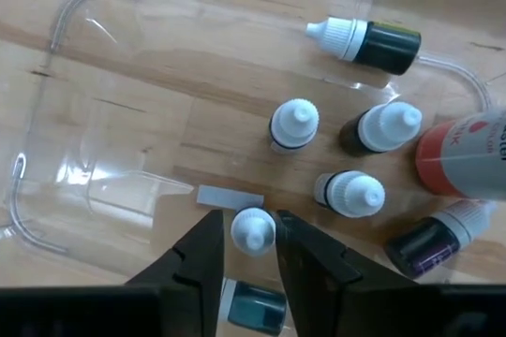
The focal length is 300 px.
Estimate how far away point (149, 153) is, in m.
0.160
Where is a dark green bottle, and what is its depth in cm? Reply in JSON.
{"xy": [368, 41], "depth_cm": 13.3}
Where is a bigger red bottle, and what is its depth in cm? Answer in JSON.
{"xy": [471, 153], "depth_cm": 10.7}
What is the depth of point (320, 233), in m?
0.083
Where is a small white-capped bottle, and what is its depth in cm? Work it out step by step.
Location: (252, 230)
Edges: (253, 207), (253, 256)
Size in pixels = 256 − 207 = 49 px
Real size ≈ 1.8 cm
Distance = focal length × real size / size in pixels = 300 × 1.8 / 49 = 11.0 cm
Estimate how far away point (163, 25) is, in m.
0.161
